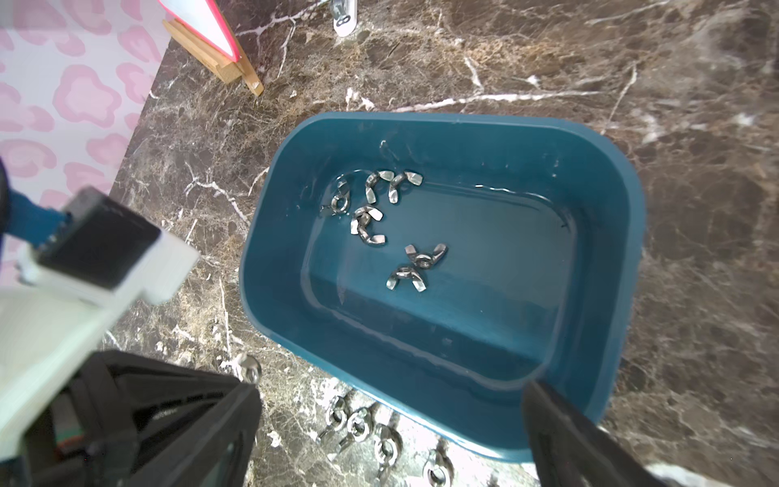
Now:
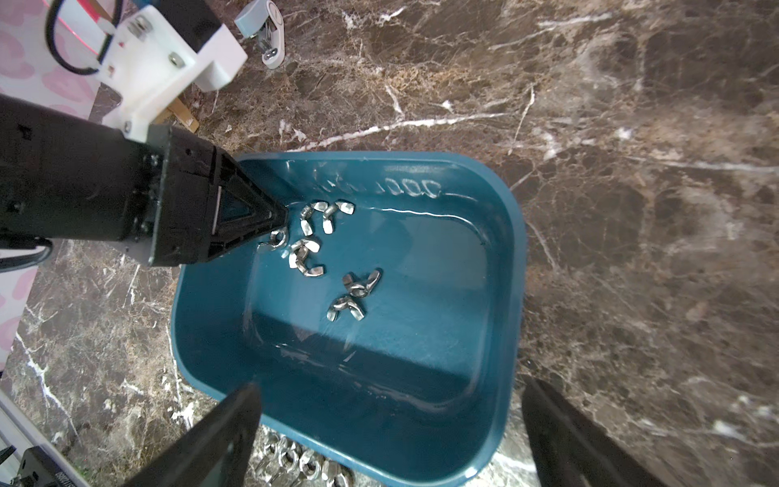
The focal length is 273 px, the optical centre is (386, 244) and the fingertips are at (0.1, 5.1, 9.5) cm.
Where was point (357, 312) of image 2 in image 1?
[419, 282]
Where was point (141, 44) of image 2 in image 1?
out of view
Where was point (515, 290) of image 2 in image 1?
[627, 272]
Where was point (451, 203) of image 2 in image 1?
[536, 179]
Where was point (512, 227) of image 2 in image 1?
[627, 201]
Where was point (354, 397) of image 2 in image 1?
[411, 364]
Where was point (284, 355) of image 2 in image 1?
[338, 318]
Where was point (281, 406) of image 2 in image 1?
[340, 359]
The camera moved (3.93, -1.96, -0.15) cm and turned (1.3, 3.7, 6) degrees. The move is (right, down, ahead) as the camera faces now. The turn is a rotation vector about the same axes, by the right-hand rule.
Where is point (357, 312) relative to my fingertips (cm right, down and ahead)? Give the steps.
Match in image 1: (419, 282)
Lens distortion: small
Without the rotation = (419, 282) rotated by (-1.3, -3.7, -6) degrees = (405, 285)
Disparity in x = 405 - 357 = 48 px
Pixels from centre = 405 - 386 = 19 px
Depth = (focal length · move right - pixels from centre · move ahead) / disparity = (273 · 3.93 - 19 · (-0.15)) / 48 = (1072.89 - (-2.85)) / 48 = 1075.74 / 48 = 22.4 cm
Right of the camera ≈ -2.4 cm
Down from the camera ≈ 5.2 cm
From the fingertips = (right, down, depth) - fingertips = (-2.4, 5.2, 22.4) - (0.1, 5.1, 9.5) = (-2.5, 0.1, 12.9) cm
Between the fingers? no
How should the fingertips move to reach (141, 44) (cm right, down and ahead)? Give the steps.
Match in image 1: out of view, so can't triangulate
Estimated depth ≈ 14.4 cm
Right of the camera ≈ -13.0 cm
Down from the camera ≈ -9.9 cm
From the fingertips = (right, down, depth) - fingertips = (-13.0, -9.9, 14.4) - (0.1, 5.1, 9.5) = (-13.1, -15.0, 4.9) cm
Between the fingers? no
